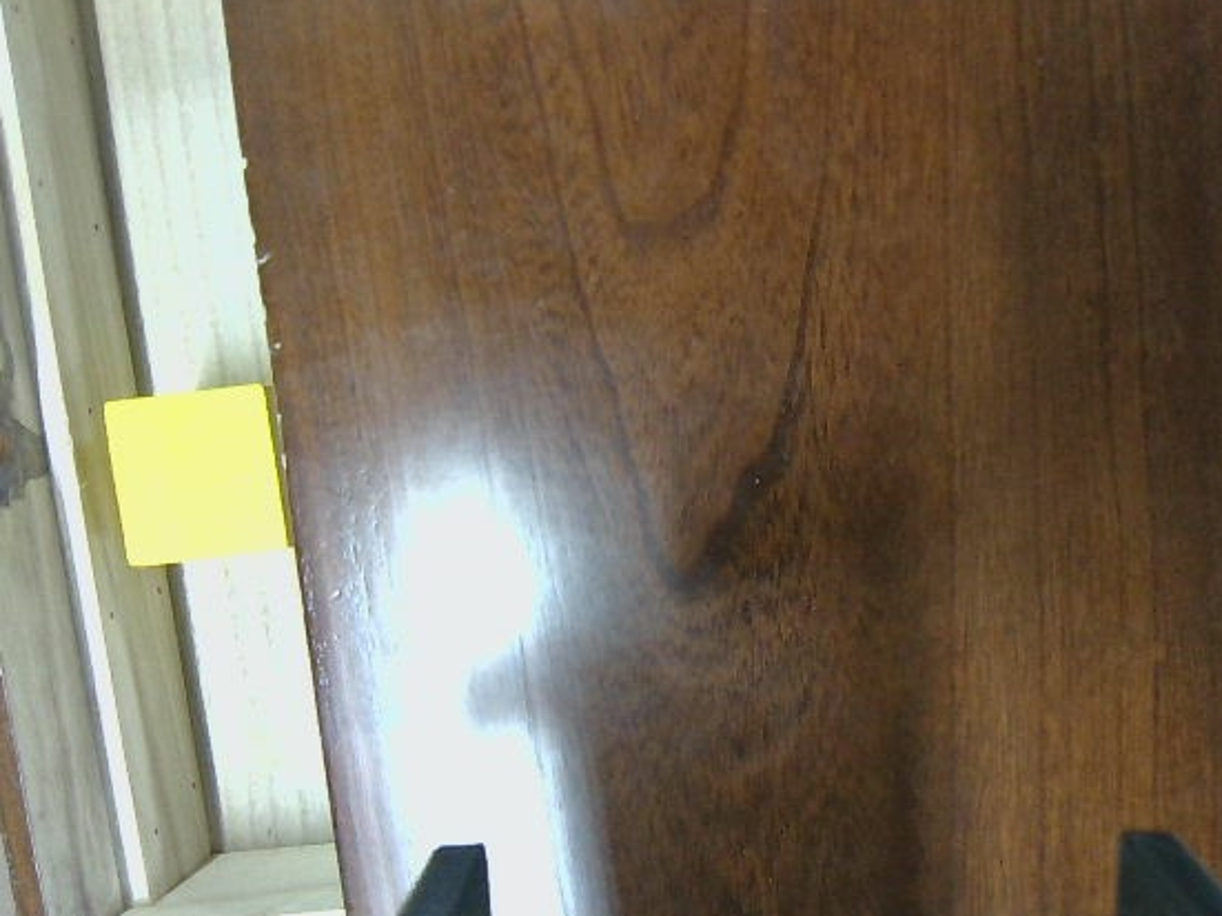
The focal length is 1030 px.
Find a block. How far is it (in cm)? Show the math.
Location: (194, 453)
Opposite edges: (185, 393), (208, 555)
Span in pixels = √((208 - 185)² + (555 - 393)²) = 164 px
Physical span ≈ 4.9 cm
Distance = focal length × physical span / span in pixels = 1030 × 4.9 / 164 = 30.8 cm
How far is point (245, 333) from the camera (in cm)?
34.9
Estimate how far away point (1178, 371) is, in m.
0.265
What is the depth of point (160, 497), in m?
0.306
